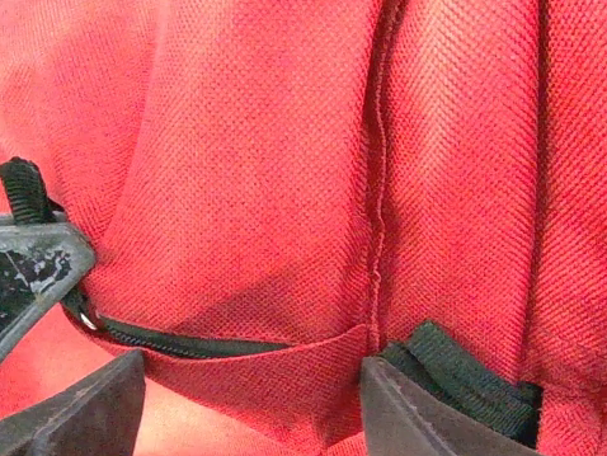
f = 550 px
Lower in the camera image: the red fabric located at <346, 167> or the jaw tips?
the jaw tips

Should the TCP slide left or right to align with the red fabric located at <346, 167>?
right

